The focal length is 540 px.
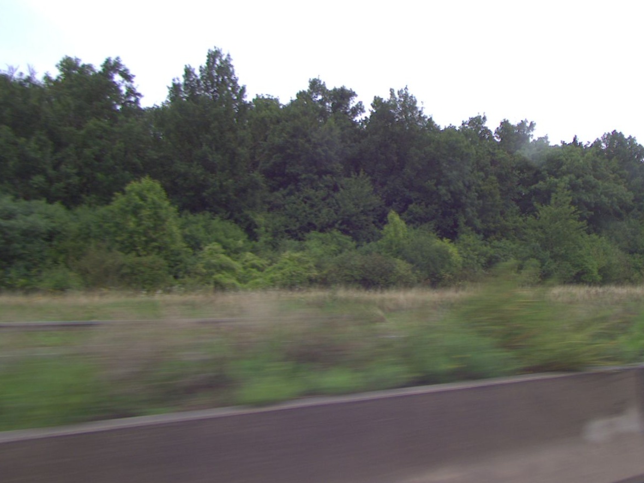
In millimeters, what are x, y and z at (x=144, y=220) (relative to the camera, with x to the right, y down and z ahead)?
(-9697, -1083, 30627)

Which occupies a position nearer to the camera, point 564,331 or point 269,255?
point 564,331

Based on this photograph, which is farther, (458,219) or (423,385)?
(458,219)

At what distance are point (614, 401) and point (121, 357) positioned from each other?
3456mm

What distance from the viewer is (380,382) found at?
3345mm

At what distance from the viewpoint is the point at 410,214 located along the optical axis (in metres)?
47.2

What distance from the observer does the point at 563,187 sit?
4848 centimetres

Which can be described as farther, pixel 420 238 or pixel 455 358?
pixel 420 238

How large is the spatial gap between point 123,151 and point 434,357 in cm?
4022

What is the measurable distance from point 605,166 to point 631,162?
39.0 feet

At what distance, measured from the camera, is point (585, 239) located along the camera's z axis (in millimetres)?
51208

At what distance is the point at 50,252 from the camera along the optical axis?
29.6 metres

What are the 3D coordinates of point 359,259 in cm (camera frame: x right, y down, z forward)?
(250, 113, 3515)

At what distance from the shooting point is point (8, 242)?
28.7m

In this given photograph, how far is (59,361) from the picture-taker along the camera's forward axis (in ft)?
11.4

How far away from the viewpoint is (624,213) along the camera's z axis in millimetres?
65275

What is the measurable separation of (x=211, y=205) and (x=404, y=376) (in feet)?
132

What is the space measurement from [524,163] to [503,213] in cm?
1144

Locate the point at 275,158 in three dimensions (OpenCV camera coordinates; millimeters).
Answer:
(-3962, -6901, 47827)

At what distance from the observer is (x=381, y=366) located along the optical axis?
142 inches

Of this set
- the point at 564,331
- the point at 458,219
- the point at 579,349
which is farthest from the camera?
the point at 458,219

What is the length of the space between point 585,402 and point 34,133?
127 ft

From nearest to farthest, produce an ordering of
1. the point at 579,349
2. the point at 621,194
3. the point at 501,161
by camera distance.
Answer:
the point at 579,349
the point at 501,161
the point at 621,194
